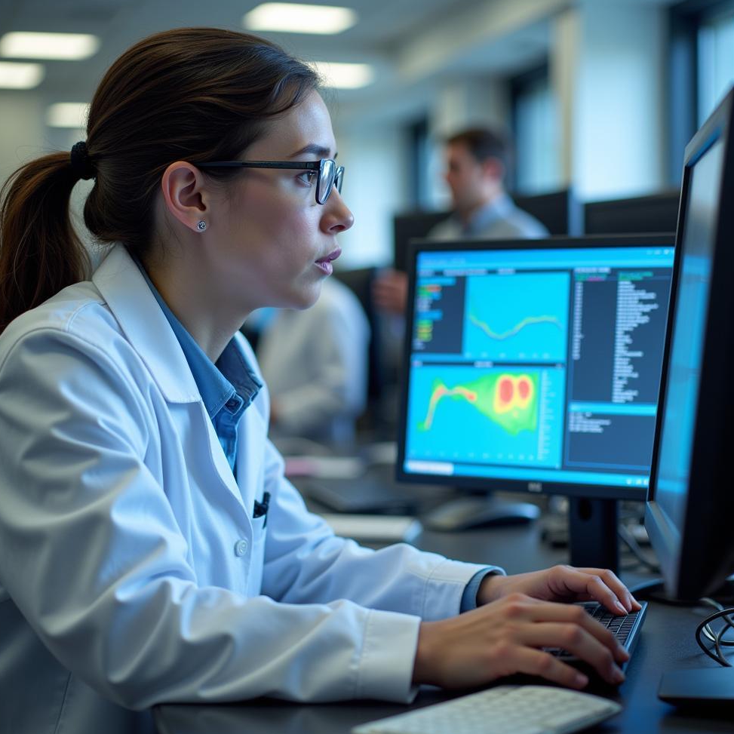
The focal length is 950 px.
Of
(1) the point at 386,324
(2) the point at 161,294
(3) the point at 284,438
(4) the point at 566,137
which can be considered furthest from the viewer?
(4) the point at 566,137

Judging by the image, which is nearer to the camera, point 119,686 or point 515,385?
point 119,686

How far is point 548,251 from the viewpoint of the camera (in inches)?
49.8

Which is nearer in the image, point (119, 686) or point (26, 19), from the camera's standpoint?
point (119, 686)

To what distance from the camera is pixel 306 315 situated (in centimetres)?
359

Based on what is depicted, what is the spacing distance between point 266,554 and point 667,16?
198 inches

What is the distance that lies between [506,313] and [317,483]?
94cm

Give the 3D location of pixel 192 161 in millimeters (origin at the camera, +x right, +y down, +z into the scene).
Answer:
(-198, -234, 1084)

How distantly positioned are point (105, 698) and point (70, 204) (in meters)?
0.59

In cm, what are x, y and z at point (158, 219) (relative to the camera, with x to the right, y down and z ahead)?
(-25, -17, 113)

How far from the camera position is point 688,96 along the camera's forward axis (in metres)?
5.26

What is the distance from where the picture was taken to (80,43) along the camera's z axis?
7013 millimetres

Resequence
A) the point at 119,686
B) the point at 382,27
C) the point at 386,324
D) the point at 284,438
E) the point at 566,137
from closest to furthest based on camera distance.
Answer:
the point at 119,686 < the point at 284,438 < the point at 386,324 < the point at 566,137 < the point at 382,27

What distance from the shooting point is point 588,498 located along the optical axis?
122 centimetres

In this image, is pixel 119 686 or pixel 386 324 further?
pixel 386 324

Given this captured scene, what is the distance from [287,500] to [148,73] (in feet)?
1.82

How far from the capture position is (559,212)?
1.88 meters

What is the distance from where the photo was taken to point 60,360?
2.93 feet

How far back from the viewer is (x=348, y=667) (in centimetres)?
80

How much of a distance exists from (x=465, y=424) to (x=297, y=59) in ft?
1.73

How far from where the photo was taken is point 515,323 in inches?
50.8

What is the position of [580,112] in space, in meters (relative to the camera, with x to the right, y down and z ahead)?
(1.19, -1.42, 5.32)

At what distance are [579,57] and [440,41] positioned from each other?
6.00ft
